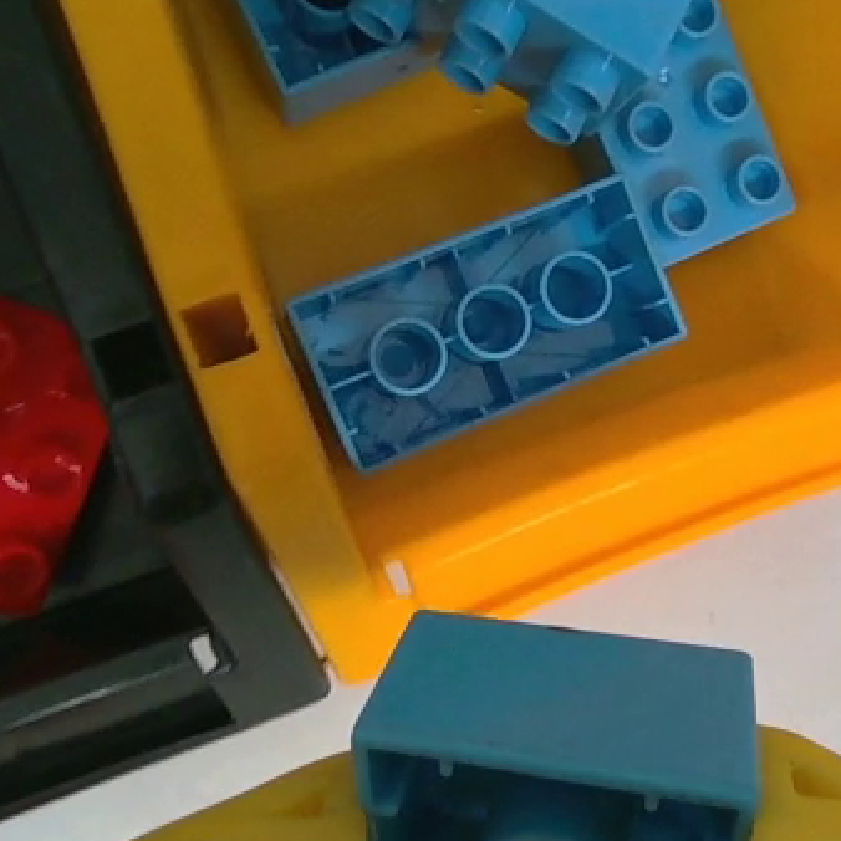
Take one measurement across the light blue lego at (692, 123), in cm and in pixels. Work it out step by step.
True size ~ 3.3 cm
Opposite edges: (583, 170), (754, 97)
Size in pixels = sqrt((754 - 583)**2 + (170 - 97)**2) = 186 px
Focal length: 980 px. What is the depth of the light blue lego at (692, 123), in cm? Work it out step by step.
Depth = focal length * true size / size in pixels = 980 * 3.3 / 186 = 17.4 cm
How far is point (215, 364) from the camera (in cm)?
10.6
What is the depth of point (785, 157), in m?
0.183
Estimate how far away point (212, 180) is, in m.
0.106
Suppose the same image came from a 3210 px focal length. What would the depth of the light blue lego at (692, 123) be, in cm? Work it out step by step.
Depth = focal length * true size / size in pixels = 3210 * 3.3 / 186 = 57.0 cm
